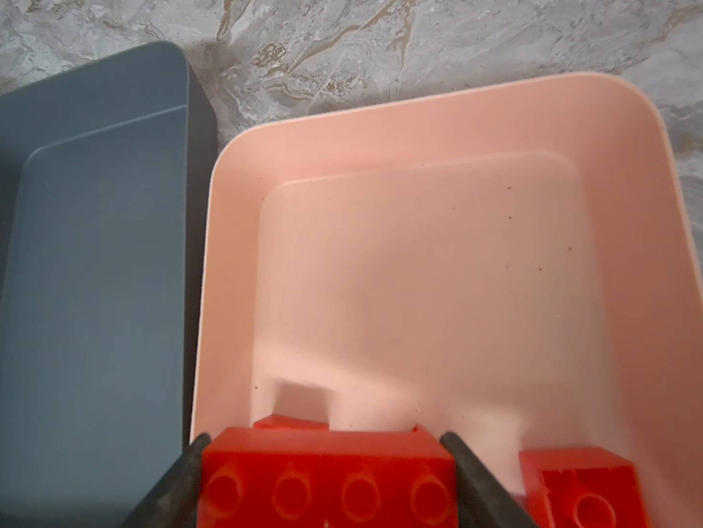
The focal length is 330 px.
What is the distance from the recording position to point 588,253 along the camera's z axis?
16.0 cm

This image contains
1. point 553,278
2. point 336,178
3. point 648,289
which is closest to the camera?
point 648,289

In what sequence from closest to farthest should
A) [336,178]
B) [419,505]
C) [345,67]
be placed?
1. [419,505]
2. [336,178]
3. [345,67]

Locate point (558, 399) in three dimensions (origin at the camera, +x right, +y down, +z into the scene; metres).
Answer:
(0.088, 0.055, 0.148)

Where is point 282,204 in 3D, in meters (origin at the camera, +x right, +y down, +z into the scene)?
(-0.042, -0.033, 0.188)

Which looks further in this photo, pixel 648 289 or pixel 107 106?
pixel 107 106

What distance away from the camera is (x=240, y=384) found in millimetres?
158

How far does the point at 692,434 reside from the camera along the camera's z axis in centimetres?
11.8

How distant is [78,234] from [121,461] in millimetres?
143

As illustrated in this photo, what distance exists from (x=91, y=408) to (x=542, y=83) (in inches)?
11.03

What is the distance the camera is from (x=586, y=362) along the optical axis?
150mm

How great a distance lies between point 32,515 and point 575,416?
0.953ft

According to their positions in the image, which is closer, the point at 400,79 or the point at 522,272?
the point at 522,272

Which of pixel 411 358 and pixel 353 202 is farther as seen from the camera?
pixel 353 202

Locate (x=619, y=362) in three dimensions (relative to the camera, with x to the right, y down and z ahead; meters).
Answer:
(0.112, 0.039, 0.147)

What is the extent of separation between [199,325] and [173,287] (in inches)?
2.69

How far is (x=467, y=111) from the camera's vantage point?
0.497ft

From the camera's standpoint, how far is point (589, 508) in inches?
4.78

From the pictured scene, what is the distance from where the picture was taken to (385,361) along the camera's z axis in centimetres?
16.2

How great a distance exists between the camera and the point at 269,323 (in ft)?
0.57

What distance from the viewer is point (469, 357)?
0.16m

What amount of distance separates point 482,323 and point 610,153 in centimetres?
8.6

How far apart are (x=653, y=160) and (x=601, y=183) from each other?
25 mm
